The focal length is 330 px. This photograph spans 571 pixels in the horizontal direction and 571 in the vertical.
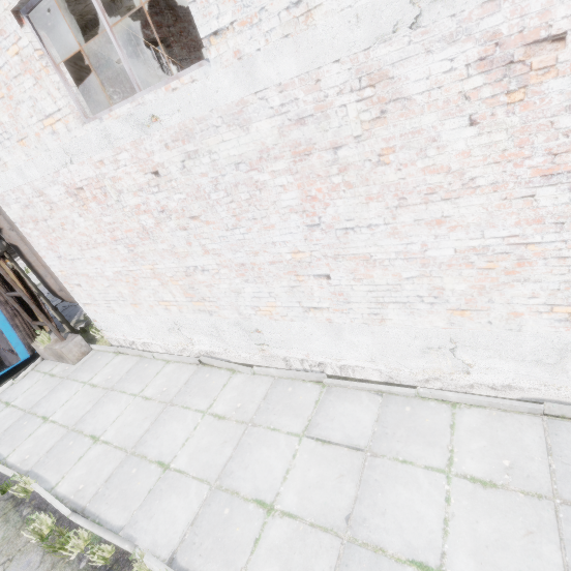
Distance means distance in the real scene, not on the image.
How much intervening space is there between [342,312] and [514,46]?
11.0 feet

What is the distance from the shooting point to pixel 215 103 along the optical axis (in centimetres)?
373

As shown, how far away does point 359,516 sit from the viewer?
3861 millimetres

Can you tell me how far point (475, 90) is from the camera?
104 inches

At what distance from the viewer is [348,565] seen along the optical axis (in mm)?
3530

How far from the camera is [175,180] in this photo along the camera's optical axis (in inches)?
184

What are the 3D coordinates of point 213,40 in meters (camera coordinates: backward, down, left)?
(-3.33, -2.48, 0.72)

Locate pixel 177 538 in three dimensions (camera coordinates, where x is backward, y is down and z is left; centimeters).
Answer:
(-434, 323, 138)

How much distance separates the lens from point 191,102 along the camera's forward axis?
385 cm

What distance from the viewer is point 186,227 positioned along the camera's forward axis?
203 inches

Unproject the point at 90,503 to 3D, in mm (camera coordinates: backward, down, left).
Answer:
(-5303, 3377, 3020)

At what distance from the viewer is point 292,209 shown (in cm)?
411

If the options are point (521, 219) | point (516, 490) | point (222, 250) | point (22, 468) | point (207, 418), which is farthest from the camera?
point (22, 468)

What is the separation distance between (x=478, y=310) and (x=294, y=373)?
10.6 feet

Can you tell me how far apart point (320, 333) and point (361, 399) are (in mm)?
1197

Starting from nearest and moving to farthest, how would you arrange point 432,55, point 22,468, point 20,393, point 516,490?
point 432,55, point 516,490, point 22,468, point 20,393

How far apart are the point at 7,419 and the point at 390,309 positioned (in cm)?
918

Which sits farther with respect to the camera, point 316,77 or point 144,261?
point 144,261

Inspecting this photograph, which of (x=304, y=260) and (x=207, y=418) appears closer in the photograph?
(x=304, y=260)

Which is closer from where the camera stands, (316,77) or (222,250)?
(316,77)

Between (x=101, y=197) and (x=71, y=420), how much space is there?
4.82 m

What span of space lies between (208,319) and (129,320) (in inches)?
104

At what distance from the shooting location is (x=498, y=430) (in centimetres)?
409
